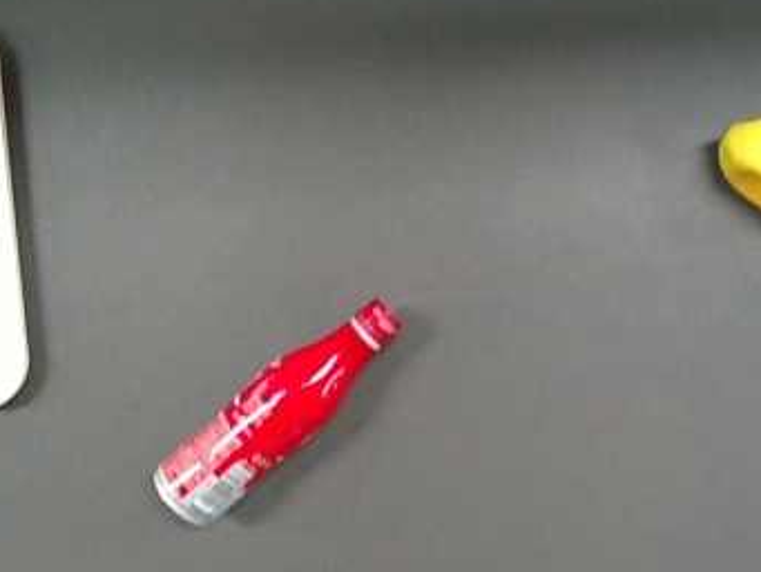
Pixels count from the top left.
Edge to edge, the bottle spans 5 cm.
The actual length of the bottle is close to 19 cm.
